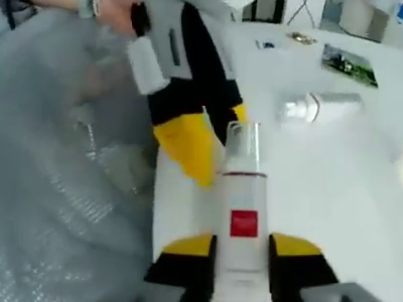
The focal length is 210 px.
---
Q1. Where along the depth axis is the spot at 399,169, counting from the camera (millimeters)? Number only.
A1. 160

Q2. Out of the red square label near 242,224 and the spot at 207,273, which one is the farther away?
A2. red square label near 242,224

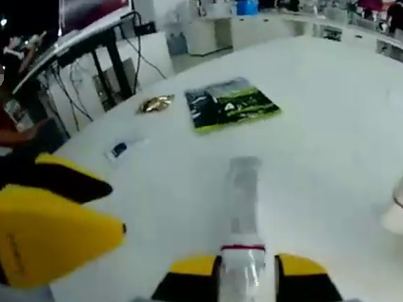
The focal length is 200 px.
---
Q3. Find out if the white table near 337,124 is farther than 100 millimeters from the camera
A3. Yes

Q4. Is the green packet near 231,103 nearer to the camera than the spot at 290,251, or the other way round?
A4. spot at 290,251

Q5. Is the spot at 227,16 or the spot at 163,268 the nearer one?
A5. spot at 163,268

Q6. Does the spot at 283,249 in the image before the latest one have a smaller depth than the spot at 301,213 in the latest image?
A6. Yes

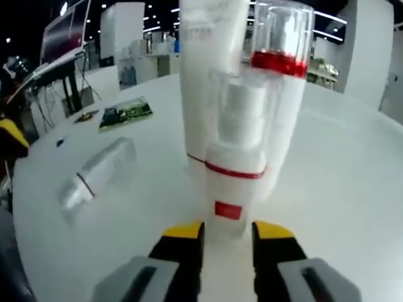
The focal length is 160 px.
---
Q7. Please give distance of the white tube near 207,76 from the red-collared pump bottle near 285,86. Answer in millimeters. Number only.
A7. 51

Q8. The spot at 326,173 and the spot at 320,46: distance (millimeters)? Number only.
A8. 5023

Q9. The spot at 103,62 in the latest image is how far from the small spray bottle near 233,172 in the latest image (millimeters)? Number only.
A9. 4910

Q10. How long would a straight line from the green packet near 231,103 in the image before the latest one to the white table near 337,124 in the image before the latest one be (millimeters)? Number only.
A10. 157

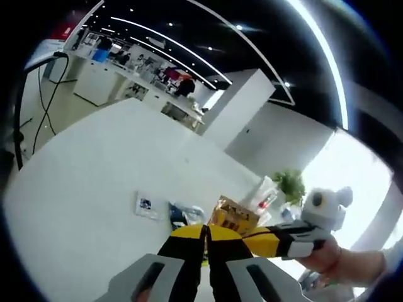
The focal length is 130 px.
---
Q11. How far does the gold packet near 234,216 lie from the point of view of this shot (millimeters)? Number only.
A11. 130

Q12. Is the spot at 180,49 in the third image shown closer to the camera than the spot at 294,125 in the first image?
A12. Yes

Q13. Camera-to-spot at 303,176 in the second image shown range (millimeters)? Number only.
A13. 170

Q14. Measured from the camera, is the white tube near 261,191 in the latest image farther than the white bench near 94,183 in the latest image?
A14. Yes

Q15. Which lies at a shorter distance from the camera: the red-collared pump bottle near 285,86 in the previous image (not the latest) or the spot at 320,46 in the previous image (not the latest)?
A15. red-collared pump bottle near 285,86 in the previous image (not the latest)

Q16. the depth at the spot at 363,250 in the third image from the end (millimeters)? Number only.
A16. 101

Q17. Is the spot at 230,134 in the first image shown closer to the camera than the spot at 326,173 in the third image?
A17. Yes

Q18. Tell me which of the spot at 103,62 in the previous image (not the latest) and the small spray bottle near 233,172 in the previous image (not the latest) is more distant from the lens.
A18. spot at 103,62 in the previous image (not the latest)

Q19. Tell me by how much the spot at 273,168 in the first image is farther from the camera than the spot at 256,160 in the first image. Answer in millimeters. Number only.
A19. 63

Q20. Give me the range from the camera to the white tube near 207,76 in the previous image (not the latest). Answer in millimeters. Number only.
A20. 102

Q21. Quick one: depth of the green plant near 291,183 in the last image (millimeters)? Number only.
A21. 936

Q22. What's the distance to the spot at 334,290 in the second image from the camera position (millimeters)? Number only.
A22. 53

